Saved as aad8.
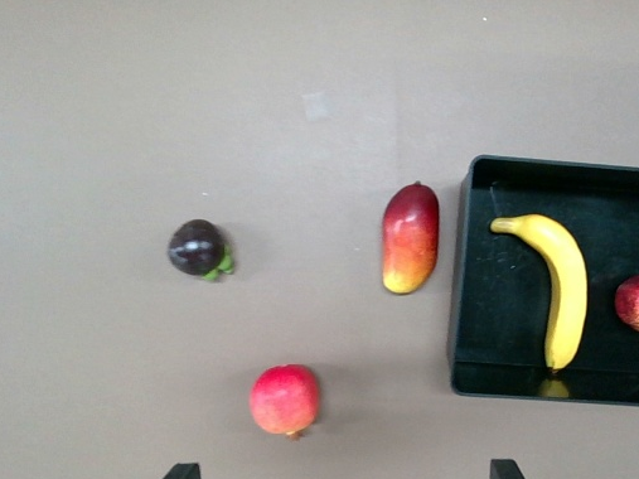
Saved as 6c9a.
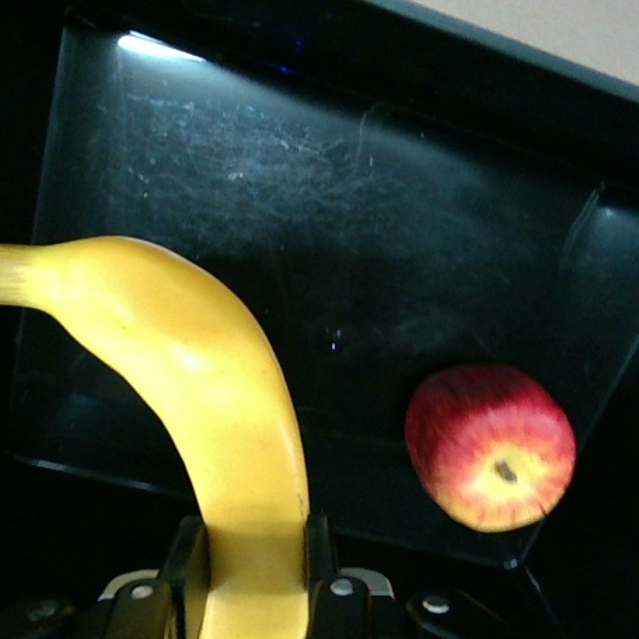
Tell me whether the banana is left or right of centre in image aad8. right
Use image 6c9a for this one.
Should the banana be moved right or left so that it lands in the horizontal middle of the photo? right
